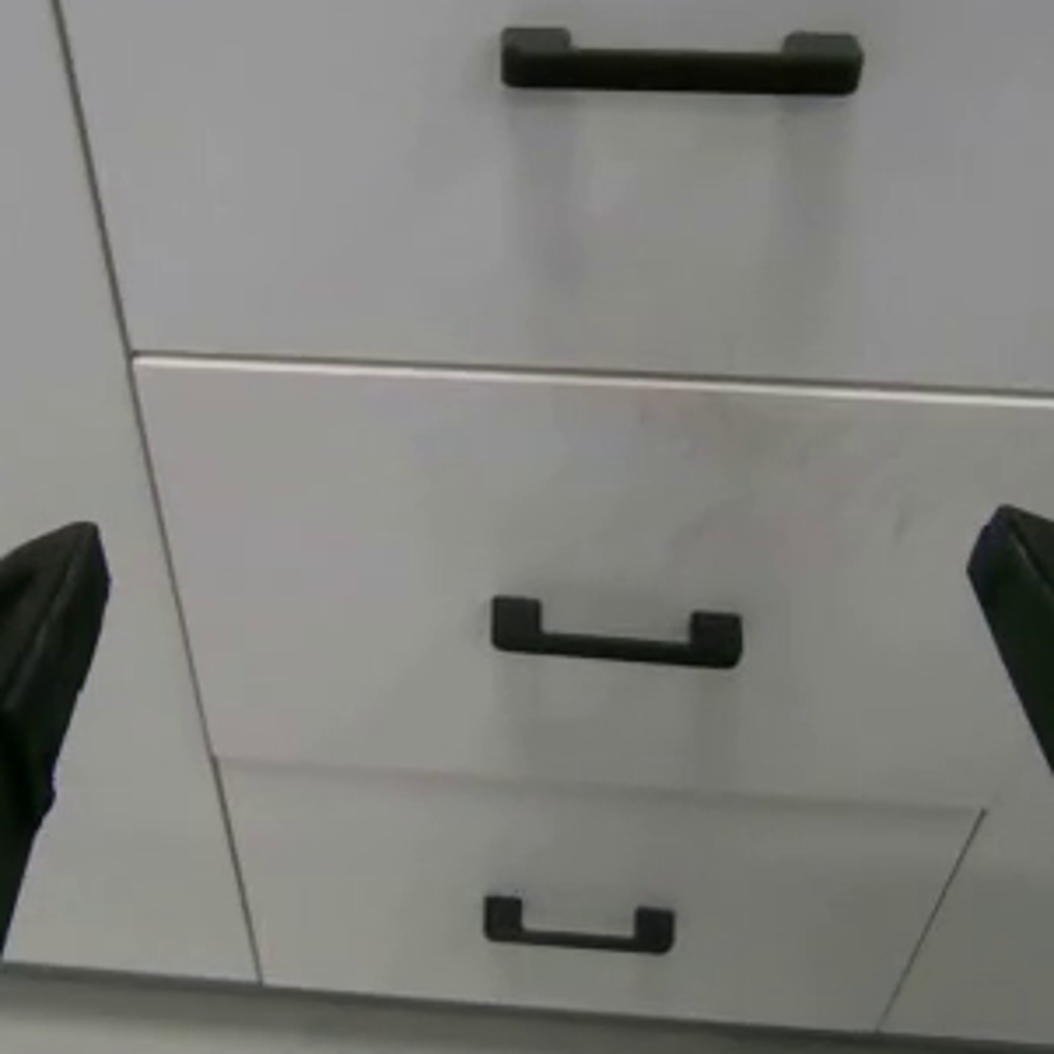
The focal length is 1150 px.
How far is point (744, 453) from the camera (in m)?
0.423
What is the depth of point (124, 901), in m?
0.645
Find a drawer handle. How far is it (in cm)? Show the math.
Pixel: (814, 68)
Endpoints: (502, 60), (859, 65)
Size in pixels = √((859 − 502)² + (65 − 60)²) = 357 px
Actual size ≈ 10.1 cm
Depth = focal length × actual size ÷ size in pixels = 1150 × 10.1 ÷ 357 = 32.5 cm
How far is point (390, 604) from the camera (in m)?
0.483
